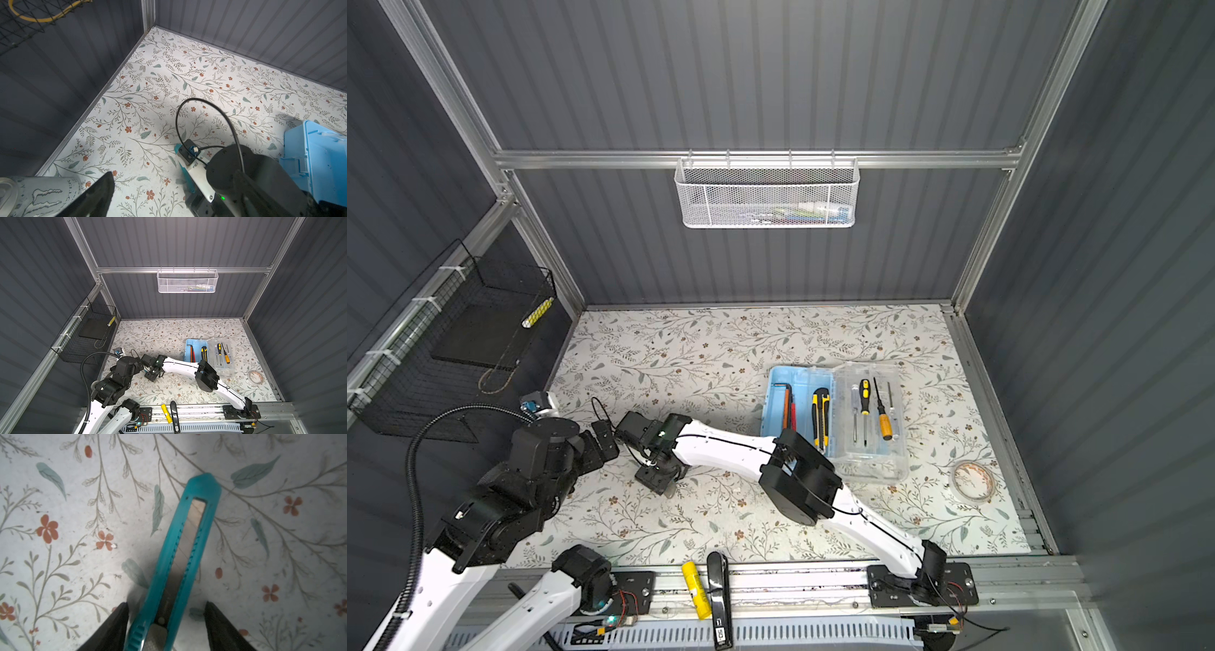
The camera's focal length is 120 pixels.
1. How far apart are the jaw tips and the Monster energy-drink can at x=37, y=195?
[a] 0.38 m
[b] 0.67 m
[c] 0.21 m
c
